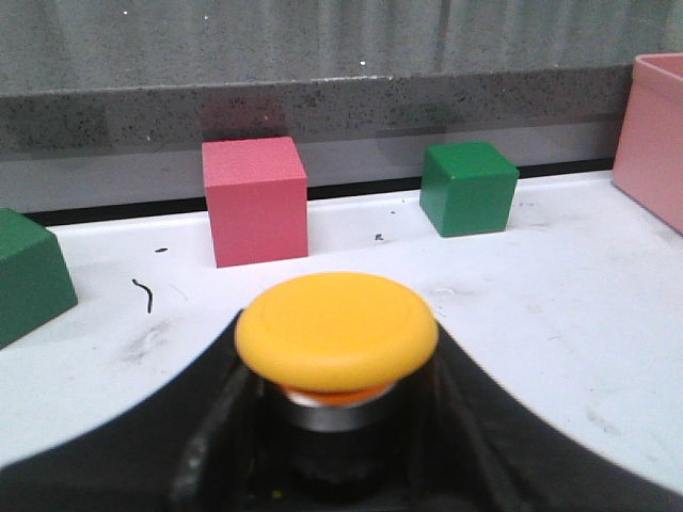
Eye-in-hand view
[request] What's farther from the viewpoint: the spot at (473, 290) or the spot at (469, 364)?
[reply] the spot at (473, 290)
[request] Looking at this photo, what's the depth of the spot at (445, 376)?
[reply] ~8.9 centimeters
[request] Find the distance between the spot at (213, 387) and the camera.
[reply] ~8.2 centimeters
[request] What's the z-distance of the spot at (285, 452) from the camera?
[reply] ~9.4 centimeters
[request] How far is the spot at (473, 290) away from the spot at (285, 452)?
[reply] ~24.1 centimeters
[request] What's the straight distance from the spot at (333, 178) over to the spot at (445, 376)?
[reply] ~32.4 centimeters
